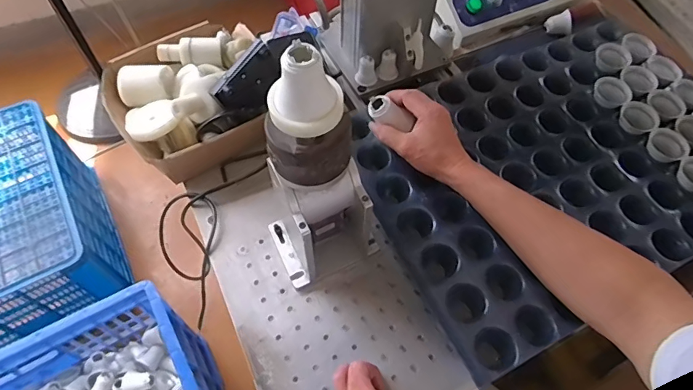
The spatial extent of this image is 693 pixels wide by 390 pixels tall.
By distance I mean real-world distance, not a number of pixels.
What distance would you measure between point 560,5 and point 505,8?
0.369ft

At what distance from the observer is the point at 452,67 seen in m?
0.710

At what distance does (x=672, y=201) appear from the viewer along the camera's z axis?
573 mm

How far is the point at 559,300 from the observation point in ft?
1.610

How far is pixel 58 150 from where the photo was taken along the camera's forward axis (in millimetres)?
1351

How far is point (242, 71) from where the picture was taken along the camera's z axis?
581 millimetres

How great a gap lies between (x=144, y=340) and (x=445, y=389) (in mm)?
822

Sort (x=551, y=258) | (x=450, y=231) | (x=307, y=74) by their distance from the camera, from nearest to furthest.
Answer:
1. (x=307, y=74)
2. (x=551, y=258)
3. (x=450, y=231)

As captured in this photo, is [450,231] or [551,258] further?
[450,231]

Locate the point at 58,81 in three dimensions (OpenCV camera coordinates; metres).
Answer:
(-1.480, -0.591, 2.307)

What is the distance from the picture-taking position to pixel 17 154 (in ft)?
4.127

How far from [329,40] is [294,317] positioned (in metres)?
0.444

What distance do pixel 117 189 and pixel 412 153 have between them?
1.438 m

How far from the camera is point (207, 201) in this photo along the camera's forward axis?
24.39 inches

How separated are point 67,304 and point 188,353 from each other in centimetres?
38.8

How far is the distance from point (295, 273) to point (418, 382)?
0.193m

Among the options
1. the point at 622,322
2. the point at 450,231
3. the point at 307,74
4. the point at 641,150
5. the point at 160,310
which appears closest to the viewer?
the point at 307,74

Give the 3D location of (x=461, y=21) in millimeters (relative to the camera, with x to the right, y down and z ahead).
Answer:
(213, -320, 796)

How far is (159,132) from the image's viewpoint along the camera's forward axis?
0.595 metres

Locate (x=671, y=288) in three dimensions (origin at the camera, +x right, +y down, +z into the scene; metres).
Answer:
(0.309, 0.088, 0.417)

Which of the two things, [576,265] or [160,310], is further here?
[160,310]

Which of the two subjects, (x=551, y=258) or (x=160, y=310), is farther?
(x=160, y=310)

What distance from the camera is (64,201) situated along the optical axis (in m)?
1.202
